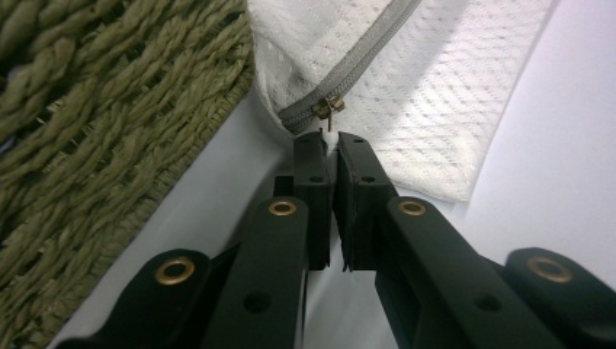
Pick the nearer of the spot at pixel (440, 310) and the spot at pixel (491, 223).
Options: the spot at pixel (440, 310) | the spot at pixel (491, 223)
the spot at pixel (440, 310)
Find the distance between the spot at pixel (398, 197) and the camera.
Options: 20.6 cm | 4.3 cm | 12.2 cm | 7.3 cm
7.3 cm
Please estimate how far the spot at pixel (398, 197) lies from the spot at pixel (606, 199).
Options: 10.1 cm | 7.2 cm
10.1 cm
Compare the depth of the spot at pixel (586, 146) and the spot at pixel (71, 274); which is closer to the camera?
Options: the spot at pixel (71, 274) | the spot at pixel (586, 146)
the spot at pixel (71, 274)
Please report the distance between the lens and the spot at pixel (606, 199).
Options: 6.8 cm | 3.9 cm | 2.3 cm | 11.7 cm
11.7 cm
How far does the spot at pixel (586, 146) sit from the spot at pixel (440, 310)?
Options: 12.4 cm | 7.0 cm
12.4 cm
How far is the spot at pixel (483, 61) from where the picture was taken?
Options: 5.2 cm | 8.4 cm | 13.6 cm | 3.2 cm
13.6 cm
